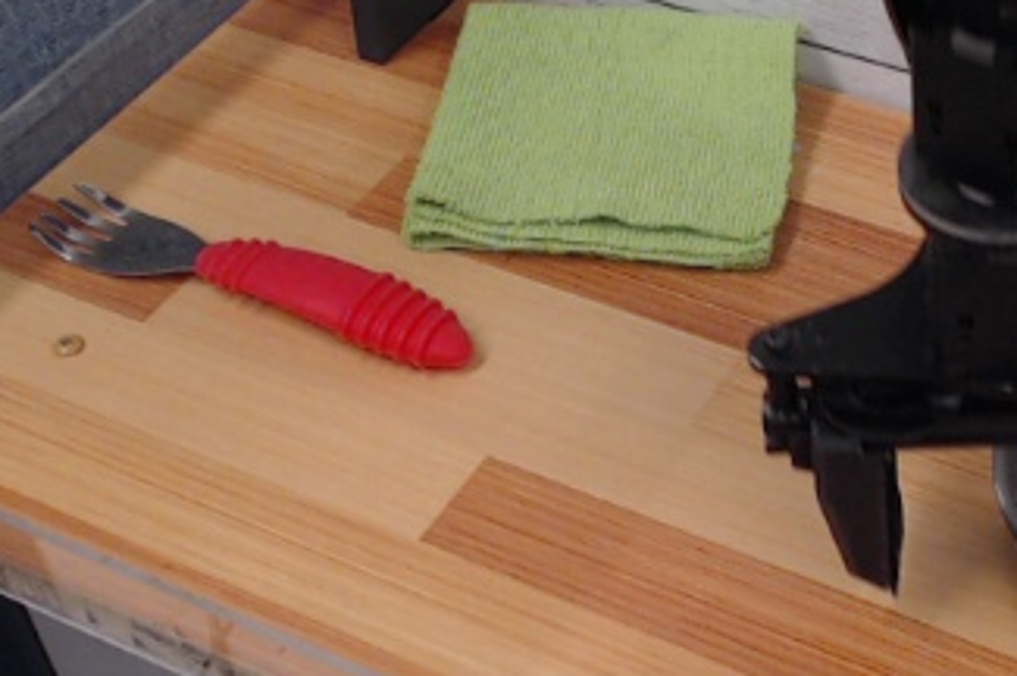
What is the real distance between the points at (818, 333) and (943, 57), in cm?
7.7
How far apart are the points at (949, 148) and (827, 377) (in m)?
0.06
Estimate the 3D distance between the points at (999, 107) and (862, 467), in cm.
9.3
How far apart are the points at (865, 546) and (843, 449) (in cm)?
3.2
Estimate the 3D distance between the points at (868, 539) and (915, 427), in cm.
2.9
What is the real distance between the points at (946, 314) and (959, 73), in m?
0.05
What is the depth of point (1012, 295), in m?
0.36
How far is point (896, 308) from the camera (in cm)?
38.8
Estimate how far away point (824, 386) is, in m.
0.39
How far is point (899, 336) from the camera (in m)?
0.38
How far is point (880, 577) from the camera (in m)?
0.42
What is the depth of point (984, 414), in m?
0.39
